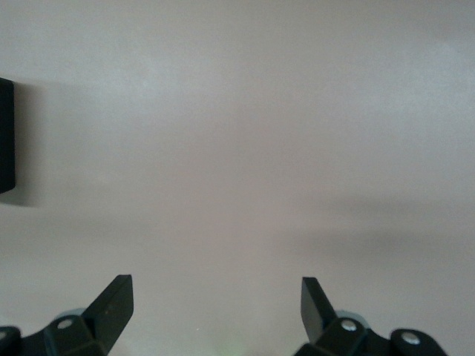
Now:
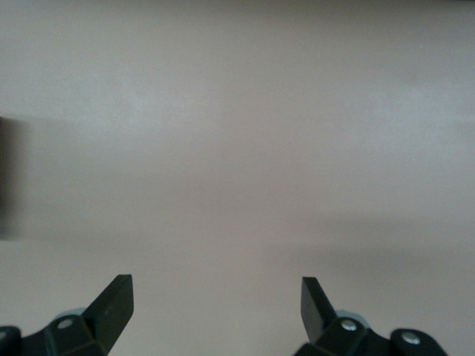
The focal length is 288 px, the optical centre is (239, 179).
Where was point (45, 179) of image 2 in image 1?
[61, 146]
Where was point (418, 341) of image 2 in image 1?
on the gripper
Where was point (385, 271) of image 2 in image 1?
[405, 237]
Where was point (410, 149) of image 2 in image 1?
[437, 110]
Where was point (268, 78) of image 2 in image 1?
[288, 36]
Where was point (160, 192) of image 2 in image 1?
[177, 157]
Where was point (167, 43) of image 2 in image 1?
out of view
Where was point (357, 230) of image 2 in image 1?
[378, 195]
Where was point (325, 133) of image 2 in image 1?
[347, 94]
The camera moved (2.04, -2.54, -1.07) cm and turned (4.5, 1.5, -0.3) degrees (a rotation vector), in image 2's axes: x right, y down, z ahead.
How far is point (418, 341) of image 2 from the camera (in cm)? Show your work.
In image 1: it moves with the camera, so can't triangulate
Depth ≈ 9.3 cm
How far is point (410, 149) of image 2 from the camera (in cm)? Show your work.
In image 1: (437, 110)
Lens distortion: small
Corrected for the turn = (437, 110) rotated by (-4.5, -1.5, 0.3) degrees = (423, 135)
Disparity in y = 135 - 149 = -14 px
Pixels from centre = 135 - 179 = -44 px
Depth = (focal length · move down - pixels from centre · move ahead) / disparity = (288 · (-2.54) - (-44) · (-1.07)) / (-14) = (-731.52 - 47.08) / (-14) = -778.6 / (-14) = 55.6 cm
